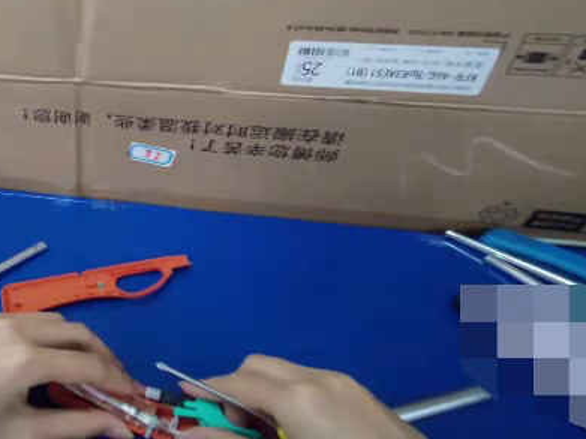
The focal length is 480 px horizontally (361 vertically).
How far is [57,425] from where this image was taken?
259mm

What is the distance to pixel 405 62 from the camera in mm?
396

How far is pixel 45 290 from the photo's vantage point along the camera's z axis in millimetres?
356

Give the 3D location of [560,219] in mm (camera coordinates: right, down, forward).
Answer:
(223, -14, 577)

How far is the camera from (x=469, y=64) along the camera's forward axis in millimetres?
409

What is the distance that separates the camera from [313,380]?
10.64 inches

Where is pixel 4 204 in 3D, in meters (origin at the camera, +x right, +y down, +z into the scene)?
(-0.276, -0.007, 0.432)

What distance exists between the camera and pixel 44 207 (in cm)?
44.8

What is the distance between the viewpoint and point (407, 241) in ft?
1.773

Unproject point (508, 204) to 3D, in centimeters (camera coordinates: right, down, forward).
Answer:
(17.9, -2.9, 54.9)

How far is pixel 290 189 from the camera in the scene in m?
0.500

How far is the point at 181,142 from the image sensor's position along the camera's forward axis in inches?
17.15
